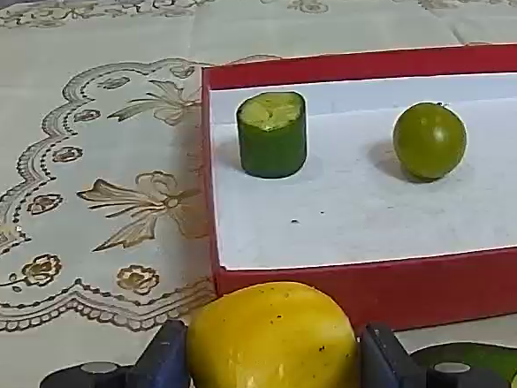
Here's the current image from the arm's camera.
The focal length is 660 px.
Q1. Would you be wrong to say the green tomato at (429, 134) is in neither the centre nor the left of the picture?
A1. no

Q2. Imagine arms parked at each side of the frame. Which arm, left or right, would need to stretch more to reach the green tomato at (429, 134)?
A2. left

